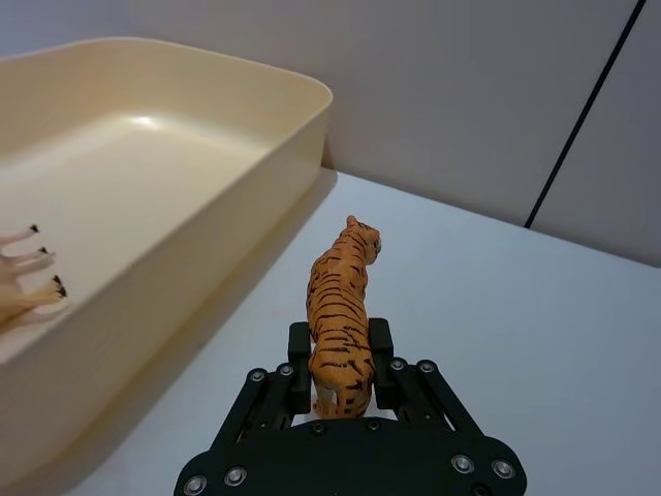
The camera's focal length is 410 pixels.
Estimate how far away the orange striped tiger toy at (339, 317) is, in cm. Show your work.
Real size ≈ 2.5 cm
Edges: (307, 315), (368, 319)
Size in pixels = sqrt((368 - 307)^2 + (319 - 315)^2) = 61 px
Depth = focal length * real size / size in pixels = 410 * 2.5 / 61 = 16.8 cm
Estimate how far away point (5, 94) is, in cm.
32.3
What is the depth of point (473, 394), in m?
0.234
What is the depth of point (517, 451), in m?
0.210
